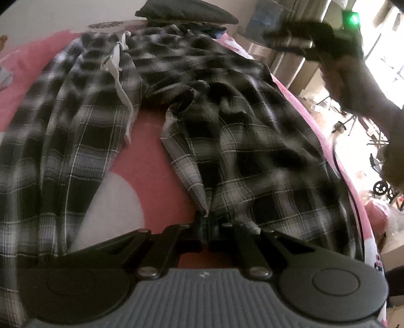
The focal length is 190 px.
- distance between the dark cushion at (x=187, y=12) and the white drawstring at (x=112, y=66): 0.331 metres.
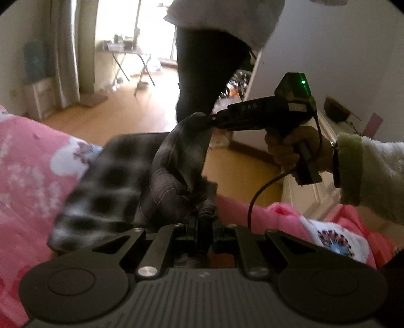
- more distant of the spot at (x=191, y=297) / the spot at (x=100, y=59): The spot at (x=100, y=59).
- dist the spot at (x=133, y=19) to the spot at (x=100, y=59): 0.734 metres.
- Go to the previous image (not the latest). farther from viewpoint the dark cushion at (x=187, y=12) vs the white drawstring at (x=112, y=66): The dark cushion.
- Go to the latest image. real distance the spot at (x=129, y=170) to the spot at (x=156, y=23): 2.812 metres.
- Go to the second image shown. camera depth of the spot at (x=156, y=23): 2.012 metres.
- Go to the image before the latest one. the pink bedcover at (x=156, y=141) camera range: 0.209 metres.
